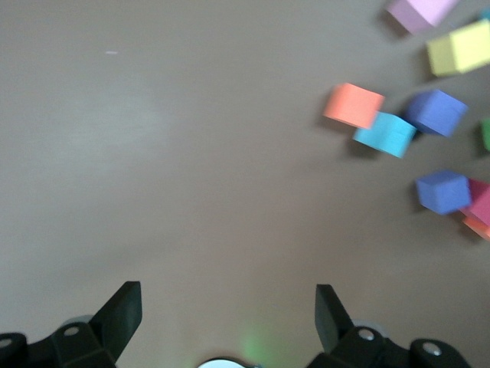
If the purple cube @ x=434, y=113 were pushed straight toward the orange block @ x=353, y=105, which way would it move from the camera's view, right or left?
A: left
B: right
A
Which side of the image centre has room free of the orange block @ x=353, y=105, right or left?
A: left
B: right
A
